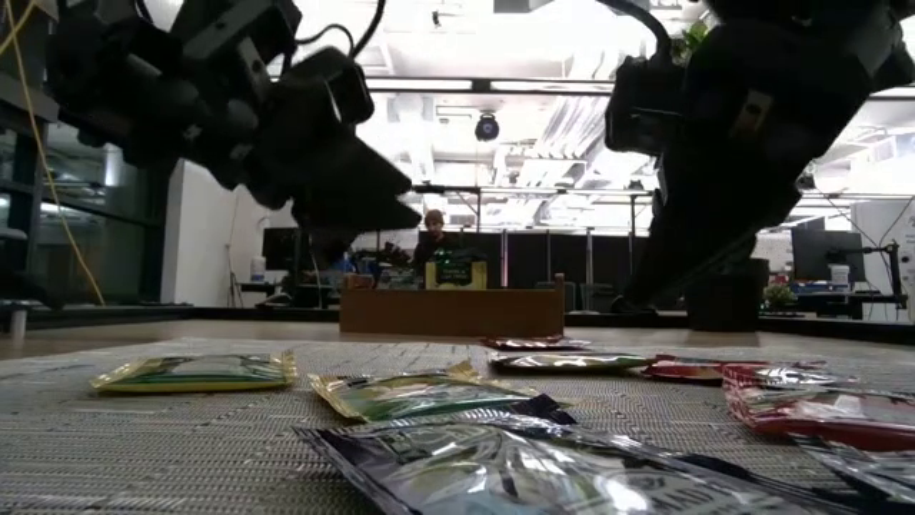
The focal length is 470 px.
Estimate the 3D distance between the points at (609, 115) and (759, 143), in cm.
8.1
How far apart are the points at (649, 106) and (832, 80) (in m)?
0.103
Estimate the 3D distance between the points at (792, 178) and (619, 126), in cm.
9.5
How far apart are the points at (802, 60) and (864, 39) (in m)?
0.119
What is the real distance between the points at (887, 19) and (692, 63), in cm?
14.4
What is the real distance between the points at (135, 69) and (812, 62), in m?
0.384
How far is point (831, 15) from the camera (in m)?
0.246
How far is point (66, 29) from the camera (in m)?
0.316
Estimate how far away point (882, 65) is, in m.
0.257
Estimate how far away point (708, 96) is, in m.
0.245
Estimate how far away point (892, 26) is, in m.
0.244
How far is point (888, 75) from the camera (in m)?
0.270
